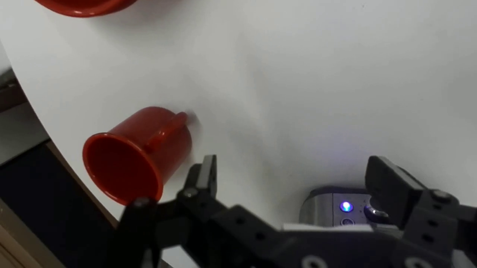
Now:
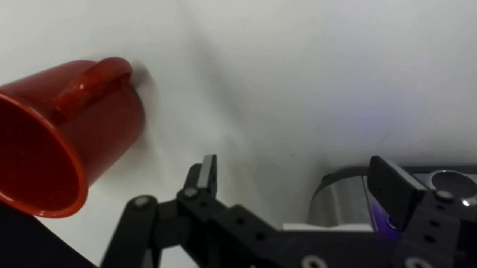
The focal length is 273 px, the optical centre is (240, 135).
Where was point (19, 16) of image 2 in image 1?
[115, 77]
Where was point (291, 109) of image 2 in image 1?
[289, 146]
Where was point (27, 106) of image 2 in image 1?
[135, 146]
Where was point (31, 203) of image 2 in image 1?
[123, 198]
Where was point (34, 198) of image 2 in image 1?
[124, 196]
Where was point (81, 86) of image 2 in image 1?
[163, 133]
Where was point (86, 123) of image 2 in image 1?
[163, 153]
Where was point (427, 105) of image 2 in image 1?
[376, 151]
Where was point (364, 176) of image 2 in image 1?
[334, 193]
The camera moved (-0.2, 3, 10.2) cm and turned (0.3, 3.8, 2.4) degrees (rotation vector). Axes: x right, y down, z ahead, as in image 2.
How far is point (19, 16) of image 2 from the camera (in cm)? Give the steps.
Match in image 1: (115, 77)
Lens distortion: small
With the camera's turn undone = (115, 77) rotated by (-0.3, -3.8, -2.4) degrees = (90, 82)
Disparity in x = 90 − 19 = 71 px
Pixels from centre = 90 − 240 = -150 px
Depth = (focal length × move right − pixels from centre × move ahead) ÷ disparity = (273 × (-0.2) − (-150) × 10.2) ÷ 71 = (-54.6 − (-1530)) ÷ 71 = 1475.4 ÷ 71 = 20.8 cm
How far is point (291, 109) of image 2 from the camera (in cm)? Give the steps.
Match in image 1: (289, 146)
Lens distortion: small
With the camera's turn undone = (289, 146) rotated by (-0.3, -3.8, -2.4) degrees = (271, 146)
Disparity in y = 146 − 109 = 37 px
Pixels from centre = 146 − 135 = 11 px
Depth = (focal length × move down − pixels from centre × move ahead) ÷ disparity = (273 × 3 − 11 × 10.2) ÷ 37 = (819 − 112.2) ÷ 37 = 706.8 ÷ 37 = 19.1 cm
